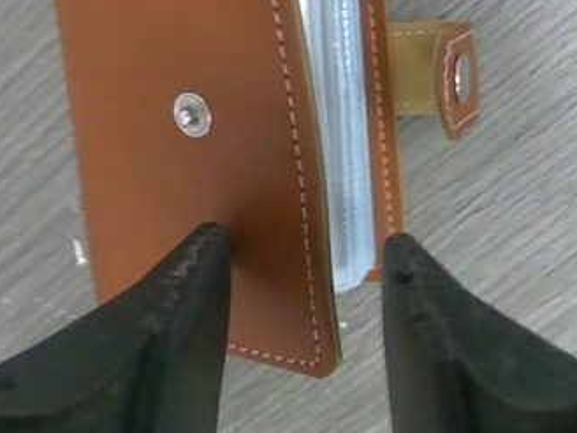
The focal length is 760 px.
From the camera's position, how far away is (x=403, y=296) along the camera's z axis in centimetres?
10.9

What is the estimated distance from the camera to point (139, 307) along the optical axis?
10.3 cm

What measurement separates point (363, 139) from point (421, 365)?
66mm

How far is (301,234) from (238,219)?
0.046ft

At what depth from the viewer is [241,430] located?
0.690ft

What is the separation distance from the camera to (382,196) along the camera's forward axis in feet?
0.516

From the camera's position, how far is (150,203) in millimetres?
156

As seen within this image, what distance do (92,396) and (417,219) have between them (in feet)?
0.420

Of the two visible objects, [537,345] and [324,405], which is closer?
[537,345]

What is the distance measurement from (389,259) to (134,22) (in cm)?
6.5

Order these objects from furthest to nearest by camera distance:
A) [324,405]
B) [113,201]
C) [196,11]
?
[324,405], [113,201], [196,11]

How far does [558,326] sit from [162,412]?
131 mm

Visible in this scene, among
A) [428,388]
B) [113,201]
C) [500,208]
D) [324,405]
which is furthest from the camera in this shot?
[324,405]

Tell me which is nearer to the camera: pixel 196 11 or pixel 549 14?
pixel 196 11

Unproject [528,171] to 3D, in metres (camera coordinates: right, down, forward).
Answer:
(0.058, -0.011, 0.181)

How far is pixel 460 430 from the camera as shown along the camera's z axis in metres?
0.071

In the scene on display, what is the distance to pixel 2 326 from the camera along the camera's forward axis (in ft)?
0.698

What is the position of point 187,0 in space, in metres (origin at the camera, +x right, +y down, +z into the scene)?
(-0.018, -0.039, 0.135)

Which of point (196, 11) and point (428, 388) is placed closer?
point (428, 388)

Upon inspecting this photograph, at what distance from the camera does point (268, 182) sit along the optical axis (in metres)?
0.140

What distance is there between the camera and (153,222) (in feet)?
0.517

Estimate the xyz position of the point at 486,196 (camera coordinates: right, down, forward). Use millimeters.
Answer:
(48, -5, 184)
